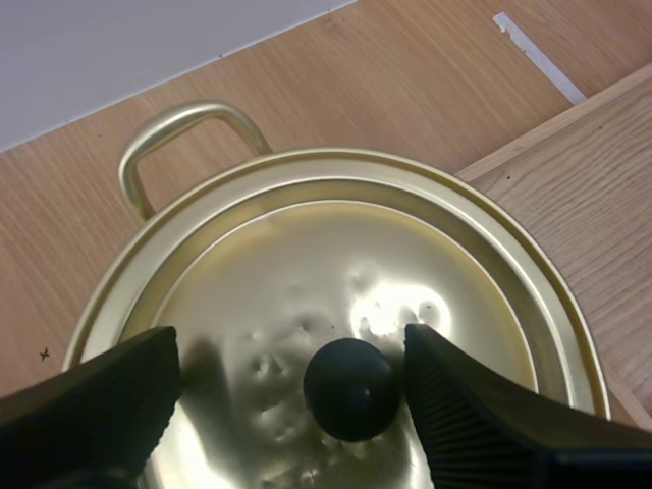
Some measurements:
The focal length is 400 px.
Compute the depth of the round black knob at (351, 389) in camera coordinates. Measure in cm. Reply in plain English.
In this image, the depth of the round black knob at (351, 389) is roughly 9.9 cm.
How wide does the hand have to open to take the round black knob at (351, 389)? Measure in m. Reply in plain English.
In reality, the round black knob at (351, 389) is 0.027 m wide.
